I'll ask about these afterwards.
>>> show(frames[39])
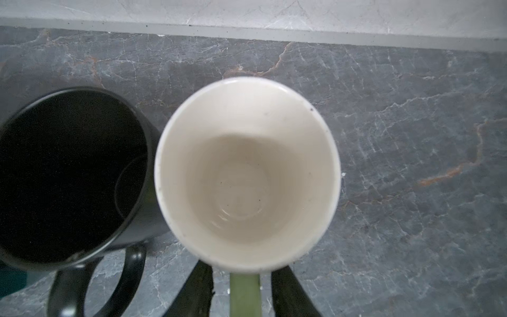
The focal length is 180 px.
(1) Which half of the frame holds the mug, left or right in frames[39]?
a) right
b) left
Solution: b)
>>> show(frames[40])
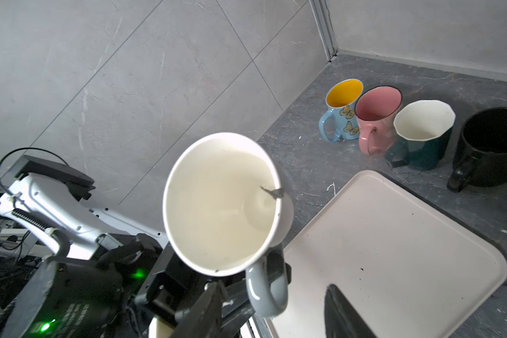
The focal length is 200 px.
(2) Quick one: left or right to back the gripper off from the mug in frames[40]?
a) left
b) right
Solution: a)
